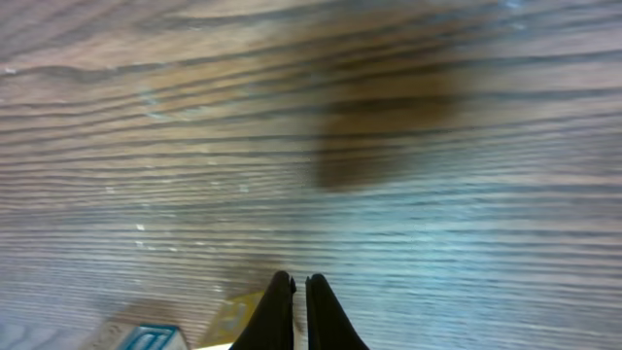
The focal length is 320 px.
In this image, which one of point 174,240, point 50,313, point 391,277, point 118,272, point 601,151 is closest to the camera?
point 601,151

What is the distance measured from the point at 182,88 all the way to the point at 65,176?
0.287 feet

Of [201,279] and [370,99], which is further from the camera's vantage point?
[201,279]

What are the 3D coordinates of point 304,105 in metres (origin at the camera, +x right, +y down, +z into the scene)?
(-0.001, -0.023, 0.109)

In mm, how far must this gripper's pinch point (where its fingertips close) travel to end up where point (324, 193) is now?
37

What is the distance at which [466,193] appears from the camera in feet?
0.35

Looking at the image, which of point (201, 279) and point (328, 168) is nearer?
point (328, 168)

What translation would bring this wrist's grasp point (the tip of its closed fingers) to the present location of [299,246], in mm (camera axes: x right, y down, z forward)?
(-3, -4, 38)

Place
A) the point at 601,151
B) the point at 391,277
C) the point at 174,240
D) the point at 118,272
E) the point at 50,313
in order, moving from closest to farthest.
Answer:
1. the point at 601,151
2. the point at 391,277
3. the point at 174,240
4. the point at 118,272
5. the point at 50,313

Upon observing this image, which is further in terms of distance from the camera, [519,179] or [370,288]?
[370,288]

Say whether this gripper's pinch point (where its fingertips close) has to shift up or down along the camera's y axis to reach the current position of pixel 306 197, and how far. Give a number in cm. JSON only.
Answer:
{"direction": "up", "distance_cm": 2.5}

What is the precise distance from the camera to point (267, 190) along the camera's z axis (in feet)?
0.41

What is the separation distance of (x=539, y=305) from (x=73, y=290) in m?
0.24

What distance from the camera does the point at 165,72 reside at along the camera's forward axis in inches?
4.65

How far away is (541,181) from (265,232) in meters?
0.10

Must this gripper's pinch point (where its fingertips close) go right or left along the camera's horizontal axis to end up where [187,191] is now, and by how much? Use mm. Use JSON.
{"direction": "left", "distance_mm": 53}

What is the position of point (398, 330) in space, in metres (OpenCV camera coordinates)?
(0.039, 0.068, 0.135)

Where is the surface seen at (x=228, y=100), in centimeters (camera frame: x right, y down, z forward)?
(-2.9, -2.7, 11.6)

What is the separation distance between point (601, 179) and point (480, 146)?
0.04 metres

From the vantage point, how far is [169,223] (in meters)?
0.15

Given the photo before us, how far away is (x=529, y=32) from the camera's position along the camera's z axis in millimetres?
84

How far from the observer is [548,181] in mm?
97

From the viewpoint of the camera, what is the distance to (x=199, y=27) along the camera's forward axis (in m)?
0.11

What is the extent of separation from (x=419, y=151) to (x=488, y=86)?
0.03 meters

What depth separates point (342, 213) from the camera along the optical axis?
12.1 centimetres

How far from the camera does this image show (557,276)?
0.11 meters
